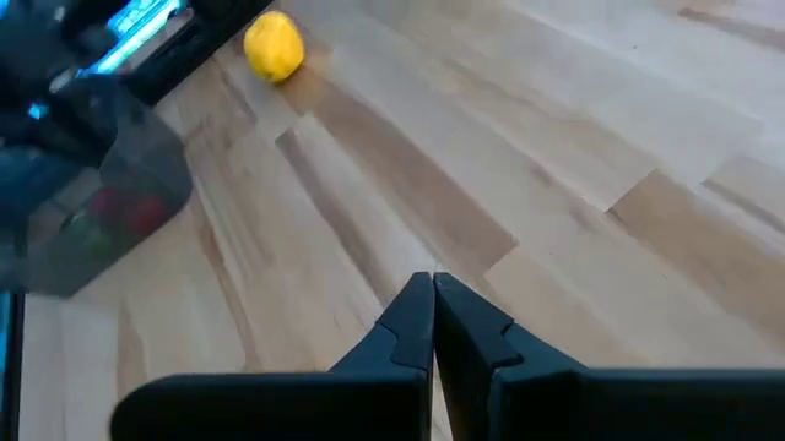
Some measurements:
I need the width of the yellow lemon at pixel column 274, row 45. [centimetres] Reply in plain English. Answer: The real width of the yellow lemon at pixel column 274, row 45 is roughly 5.9 centimetres.
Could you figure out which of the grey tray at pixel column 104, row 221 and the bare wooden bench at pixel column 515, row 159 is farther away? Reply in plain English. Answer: Of the grey tray at pixel column 104, row 221 and the bare wooden bench at pixel column 515, row 159, the one farther from the camera is the grey tray.
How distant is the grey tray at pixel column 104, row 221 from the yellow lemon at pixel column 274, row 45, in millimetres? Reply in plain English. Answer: The vector from the yellow lemon at pixel column 274, row 45 to the grey tray at pixel column 104, row 221 has a length of 218 millimetres.
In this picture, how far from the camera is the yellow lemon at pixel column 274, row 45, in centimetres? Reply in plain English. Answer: The z-distance from the camera to the yellow lemon at pixel column 274, row 45 is 37.1 centimetres.
